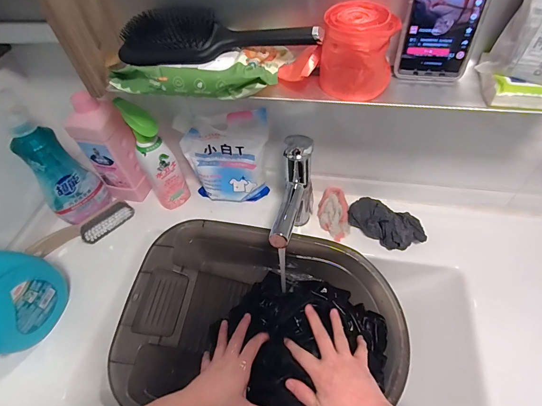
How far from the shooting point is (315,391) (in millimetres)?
436

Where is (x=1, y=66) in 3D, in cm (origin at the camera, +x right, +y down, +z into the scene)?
(-45.6, -23.1, 54.7)

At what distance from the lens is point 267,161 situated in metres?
0.655

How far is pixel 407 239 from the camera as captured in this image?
0.573 m

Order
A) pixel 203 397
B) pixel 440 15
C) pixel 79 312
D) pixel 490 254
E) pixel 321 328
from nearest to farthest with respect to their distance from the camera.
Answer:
pixel 440 15
pixel 203 397
pixel 321 328
pixel 79 312
pixel 490 254

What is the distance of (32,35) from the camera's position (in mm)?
573

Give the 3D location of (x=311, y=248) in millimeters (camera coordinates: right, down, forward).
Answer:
(81, 91, 640)

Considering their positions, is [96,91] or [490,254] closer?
[96,91]

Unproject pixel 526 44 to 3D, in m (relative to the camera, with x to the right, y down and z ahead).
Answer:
(0.268, -0.167, 0.333)

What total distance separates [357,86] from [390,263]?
0.401 meters

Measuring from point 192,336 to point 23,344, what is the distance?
26.1cm

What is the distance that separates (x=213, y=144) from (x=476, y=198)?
516 millimetres

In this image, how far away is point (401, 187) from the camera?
2.179 feet

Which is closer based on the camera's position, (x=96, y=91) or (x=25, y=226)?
(x=96, y=91)

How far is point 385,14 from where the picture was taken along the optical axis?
339 mm

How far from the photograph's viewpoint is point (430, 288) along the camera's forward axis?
590 mm

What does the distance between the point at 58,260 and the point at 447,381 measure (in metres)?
0.759

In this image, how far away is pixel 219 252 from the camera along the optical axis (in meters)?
0.690

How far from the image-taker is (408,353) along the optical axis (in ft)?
1.708

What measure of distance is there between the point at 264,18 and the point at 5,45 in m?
0.450

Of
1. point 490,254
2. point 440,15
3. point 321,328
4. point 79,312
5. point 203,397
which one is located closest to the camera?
point 440,15

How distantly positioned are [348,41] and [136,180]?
0.523 meters
